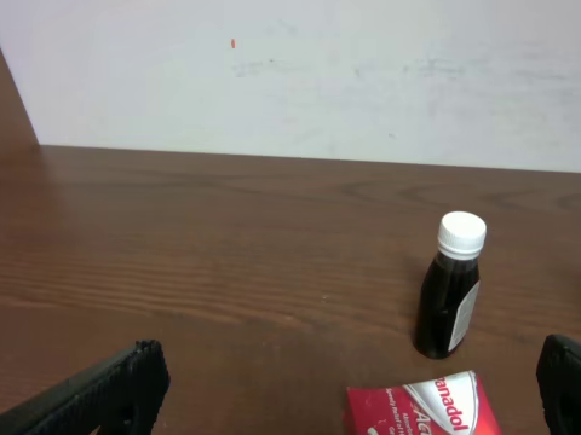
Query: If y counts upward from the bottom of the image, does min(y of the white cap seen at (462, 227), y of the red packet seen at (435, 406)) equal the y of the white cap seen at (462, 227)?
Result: no
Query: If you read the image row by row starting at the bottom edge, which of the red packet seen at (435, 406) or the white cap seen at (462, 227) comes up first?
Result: the red packet
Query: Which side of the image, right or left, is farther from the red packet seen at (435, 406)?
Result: left
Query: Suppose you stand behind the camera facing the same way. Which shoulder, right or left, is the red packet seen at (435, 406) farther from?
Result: left
